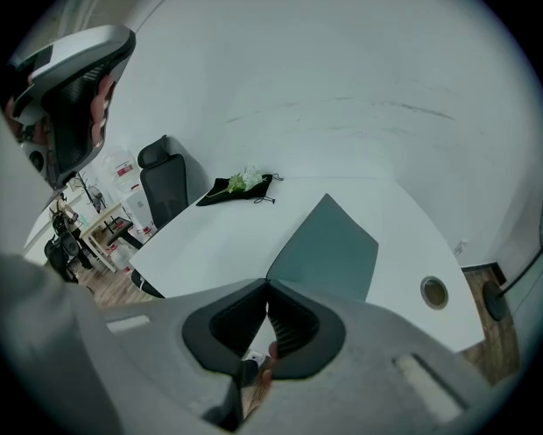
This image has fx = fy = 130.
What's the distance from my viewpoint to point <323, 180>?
0.529 m

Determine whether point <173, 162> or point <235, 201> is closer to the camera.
Point <235, 201>

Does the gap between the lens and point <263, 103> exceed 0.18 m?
Yes

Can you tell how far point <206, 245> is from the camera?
0.335 m

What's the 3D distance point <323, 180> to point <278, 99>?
0.378 m

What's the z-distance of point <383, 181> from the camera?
0.440 m

